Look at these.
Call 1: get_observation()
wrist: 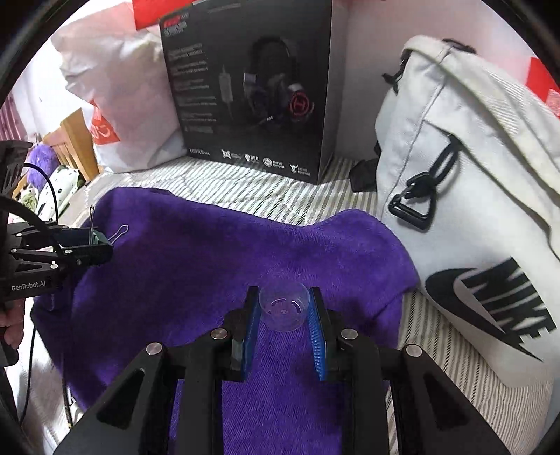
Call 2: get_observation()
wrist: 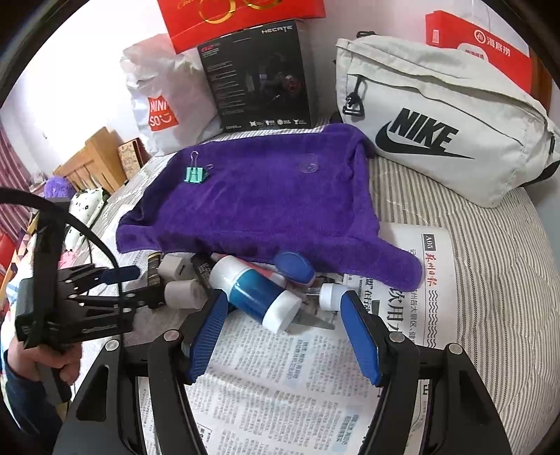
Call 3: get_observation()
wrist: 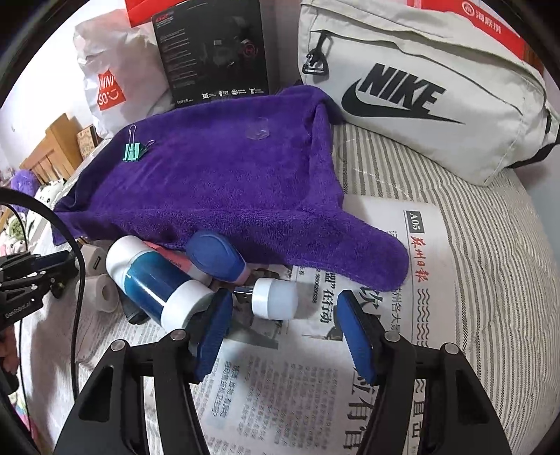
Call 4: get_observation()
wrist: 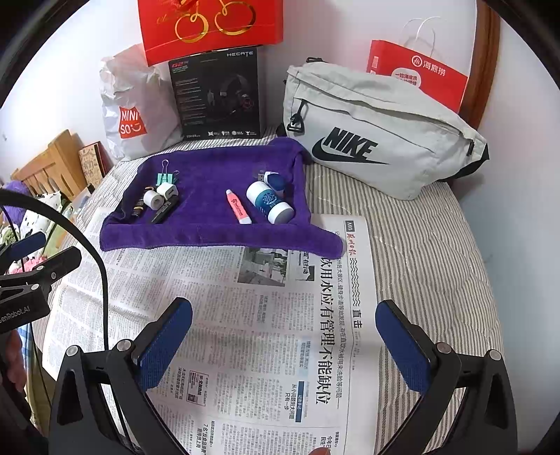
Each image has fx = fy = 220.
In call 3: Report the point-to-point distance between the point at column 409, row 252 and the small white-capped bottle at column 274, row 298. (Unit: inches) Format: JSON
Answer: {"answer_in": 3.8}
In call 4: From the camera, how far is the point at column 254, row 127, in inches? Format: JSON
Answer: {"answer_in": 18.2}
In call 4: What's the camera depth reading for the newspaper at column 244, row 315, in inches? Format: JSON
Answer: {"answer_in": 9.3}
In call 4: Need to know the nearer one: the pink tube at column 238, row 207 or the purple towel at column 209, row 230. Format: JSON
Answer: {"answer": "purple towel"}
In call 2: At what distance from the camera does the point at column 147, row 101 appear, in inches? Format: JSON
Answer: {"answer_in": 13.6}
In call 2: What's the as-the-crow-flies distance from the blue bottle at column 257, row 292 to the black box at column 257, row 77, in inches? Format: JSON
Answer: {"answer_in": 15.4}
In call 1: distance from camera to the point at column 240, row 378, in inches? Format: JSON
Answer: {"answer_in": 2.4}
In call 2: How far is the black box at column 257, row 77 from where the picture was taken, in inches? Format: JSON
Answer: {"answer_in": 13.0}
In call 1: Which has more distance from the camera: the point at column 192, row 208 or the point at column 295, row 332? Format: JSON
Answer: {"answer": "point at column 192, row 208"}
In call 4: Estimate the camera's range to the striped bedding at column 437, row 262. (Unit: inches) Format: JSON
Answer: {"answer_in": 11.0}
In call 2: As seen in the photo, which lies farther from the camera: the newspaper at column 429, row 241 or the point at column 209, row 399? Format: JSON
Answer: {"answer": "newspaper at column 429, row 241"}
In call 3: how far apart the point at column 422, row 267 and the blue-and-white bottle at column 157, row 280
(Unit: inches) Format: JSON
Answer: {"answer_in": 6.4}
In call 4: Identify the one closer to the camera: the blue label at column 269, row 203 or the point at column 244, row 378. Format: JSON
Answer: {"answer": "point at column 244, row 378"}
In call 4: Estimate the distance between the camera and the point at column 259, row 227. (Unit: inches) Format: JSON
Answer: {"answer_in": 10.6}
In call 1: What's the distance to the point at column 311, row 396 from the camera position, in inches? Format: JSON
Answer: {"answer_in": 4.5}
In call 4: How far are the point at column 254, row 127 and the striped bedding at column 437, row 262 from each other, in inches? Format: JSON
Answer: {"answer_in": 18.6}
